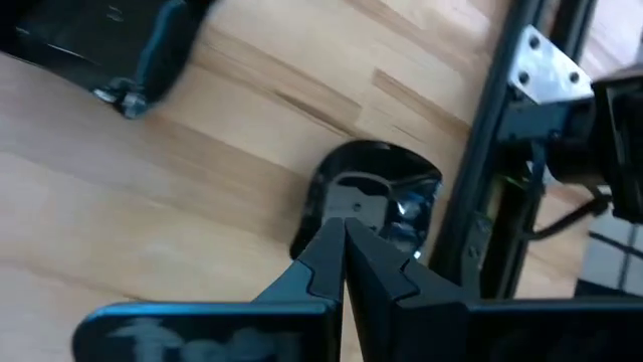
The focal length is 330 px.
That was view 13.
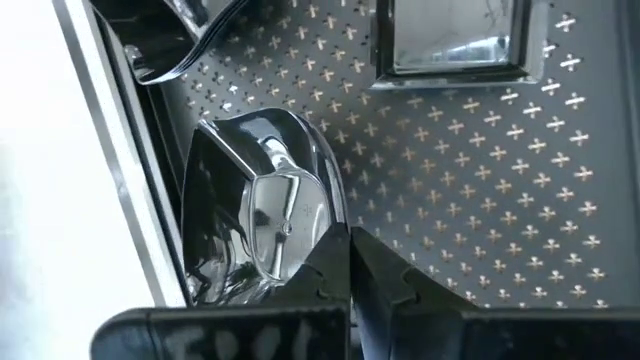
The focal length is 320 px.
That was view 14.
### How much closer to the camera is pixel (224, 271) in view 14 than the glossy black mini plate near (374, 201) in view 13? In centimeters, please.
3.9

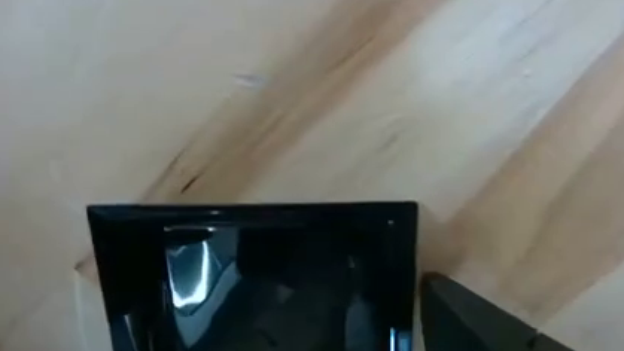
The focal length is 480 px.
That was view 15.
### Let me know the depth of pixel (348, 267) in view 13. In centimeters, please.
9.2

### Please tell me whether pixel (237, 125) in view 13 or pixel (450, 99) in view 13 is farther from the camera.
pixel (450, 99) in view 13

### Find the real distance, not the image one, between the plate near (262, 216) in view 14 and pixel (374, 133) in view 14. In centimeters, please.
6.9

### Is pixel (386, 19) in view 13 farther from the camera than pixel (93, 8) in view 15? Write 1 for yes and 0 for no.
1

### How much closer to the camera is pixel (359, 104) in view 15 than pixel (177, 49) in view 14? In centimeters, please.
7.2

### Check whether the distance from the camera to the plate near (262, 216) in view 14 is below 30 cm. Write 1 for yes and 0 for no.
1

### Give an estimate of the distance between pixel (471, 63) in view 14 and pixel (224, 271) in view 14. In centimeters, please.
15.0

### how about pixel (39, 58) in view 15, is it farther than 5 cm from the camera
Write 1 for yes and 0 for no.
1

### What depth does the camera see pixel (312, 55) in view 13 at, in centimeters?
20.4

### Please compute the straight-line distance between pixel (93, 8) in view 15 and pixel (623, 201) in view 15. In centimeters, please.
11.5

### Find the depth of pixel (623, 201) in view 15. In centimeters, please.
9.9

